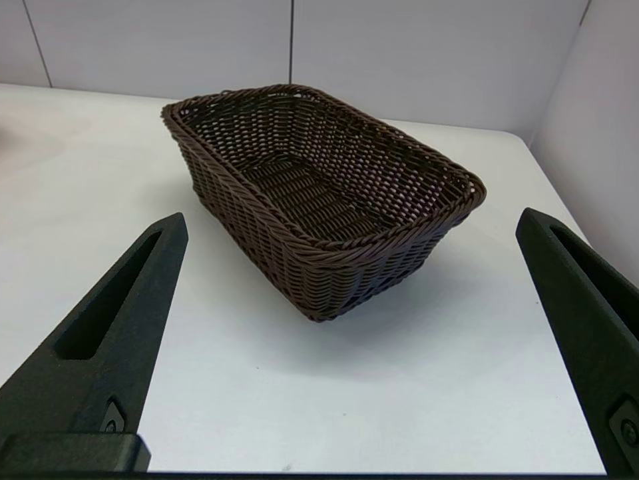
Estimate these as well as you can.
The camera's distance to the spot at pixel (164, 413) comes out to 0.290 m.
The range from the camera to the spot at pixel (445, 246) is 0.495 m.
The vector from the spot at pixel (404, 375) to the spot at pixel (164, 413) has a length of 0.188 m.
